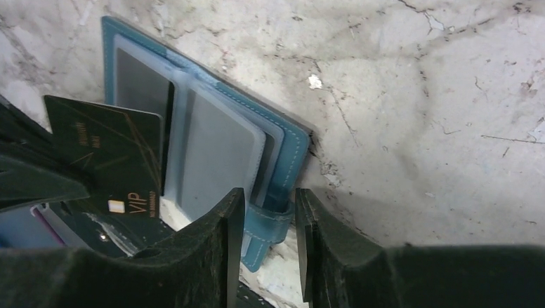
Query: between pixel column 19, row 60 and pixel column 432, row 187 which is further from camera
Answer in a sentence.
Result: Of pixel column 19, row 60 and pixel column 432, row 187, the one sitting further away is pixel column 19, row 60.
Query: Range to pixel column 388, row 106? Answer in a sentence.
Result: The camera's distance to pixel column 388, row 106 comes out to 11.7 centimeters.
Query: Please compute the straight-line distance between pixel column 19, row 60 and pixel column 53, row 6. Reply in plain English.
Result: Straight-line distance, pixel column 19, row 60 to pixel column 53, row 6: 11.1 centimeters.
Query: Between pixel column 251, row 97 and pixel column 326, row 8, which is nearer the lens? Answer in a sentence.
Result: From the camera's viewpoint, the closer of pixel column 326, row 8 and pixel column 251, row 97 is pixel column 326, row 8.
